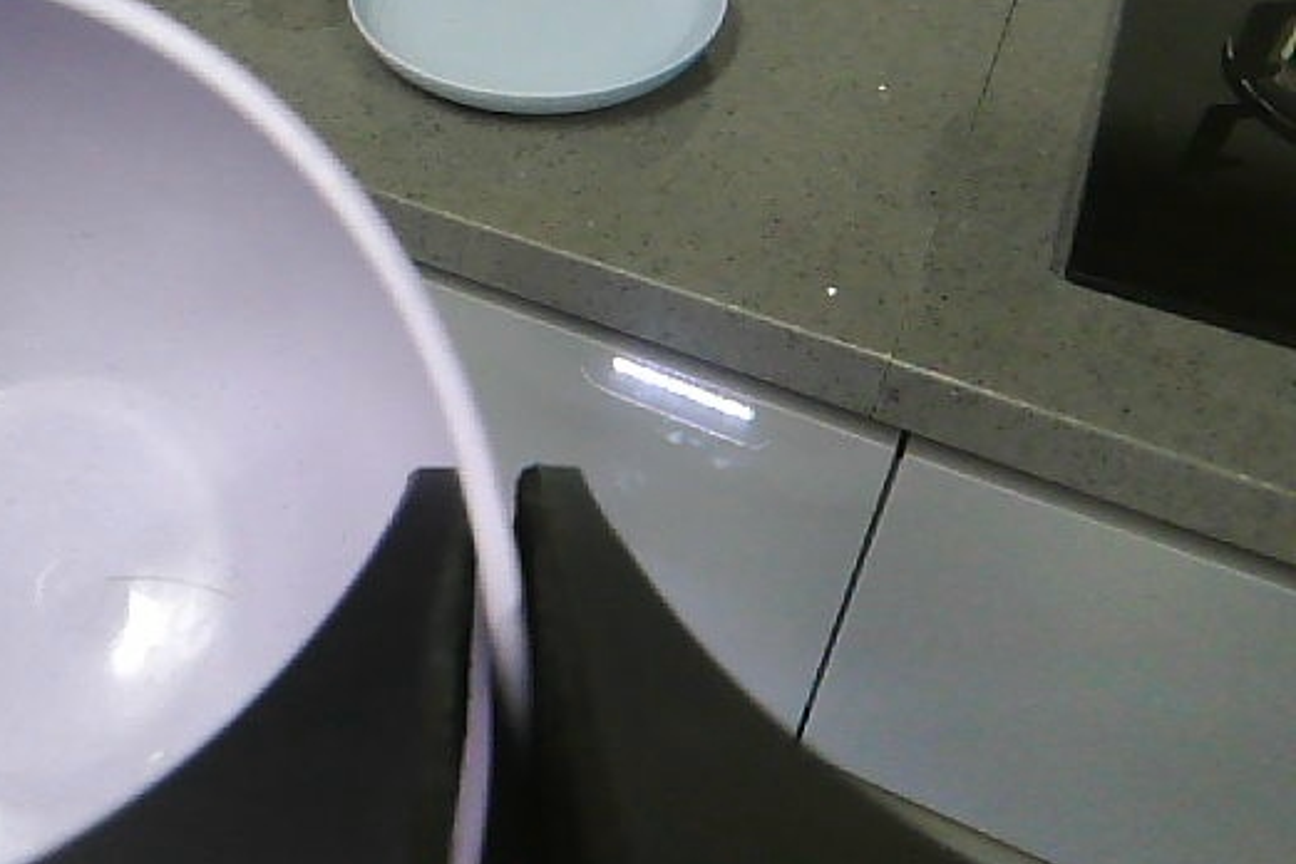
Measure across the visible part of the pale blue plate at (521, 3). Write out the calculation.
Actual size ≈ 21.8 cm
Endpoints: (351, 3), (726, 3)
Size in pixels = 726 - 351 = 375 px
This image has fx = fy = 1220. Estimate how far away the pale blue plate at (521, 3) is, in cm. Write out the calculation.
Depth = focal length * actual size / size in pixels = 1220 * 21.8 / 375 = 70.9 cm
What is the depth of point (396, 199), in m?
0.626
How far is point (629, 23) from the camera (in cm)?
73.5
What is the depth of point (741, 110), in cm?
68.2
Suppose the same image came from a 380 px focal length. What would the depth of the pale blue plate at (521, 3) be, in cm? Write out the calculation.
Depth = focal length * actual size / size in pixels = 380 * 21.8 / 375 = 22.1 cm
